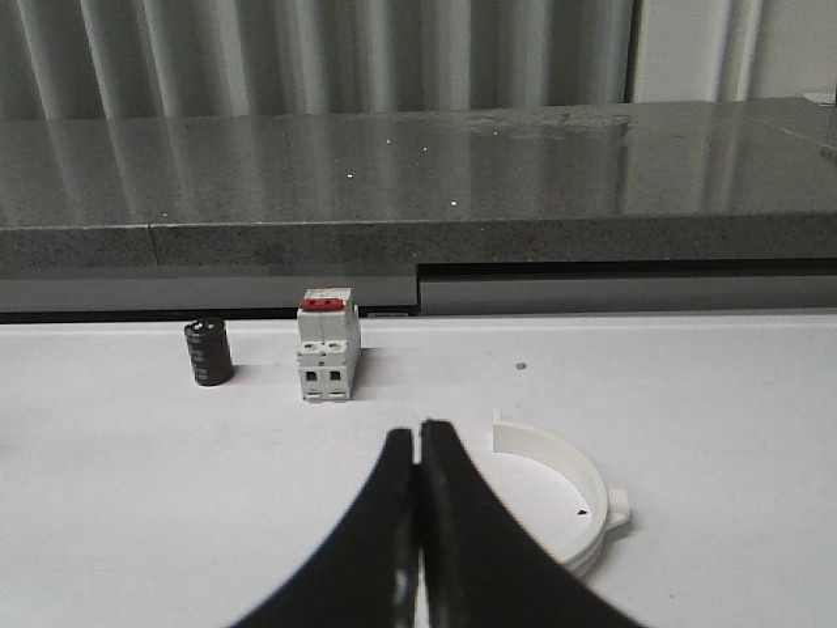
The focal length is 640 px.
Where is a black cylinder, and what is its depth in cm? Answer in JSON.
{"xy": [207, 346], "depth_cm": 49.0}
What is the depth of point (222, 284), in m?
0.586
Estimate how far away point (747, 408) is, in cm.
45.2
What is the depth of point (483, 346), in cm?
54.4
